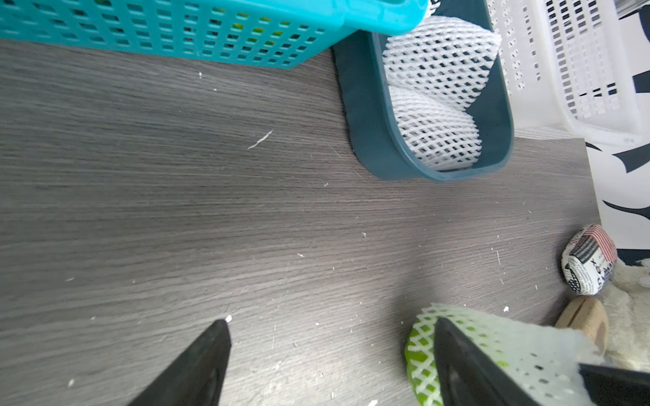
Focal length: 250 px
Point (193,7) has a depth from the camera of 0.107 metres.
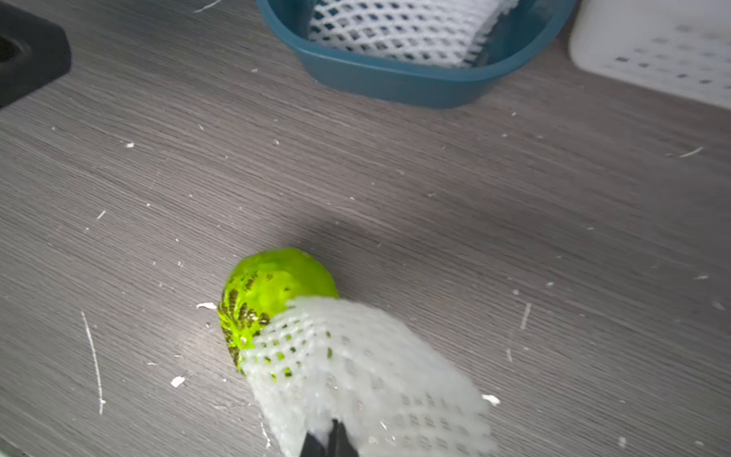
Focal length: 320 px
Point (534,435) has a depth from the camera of 0.215 metres.
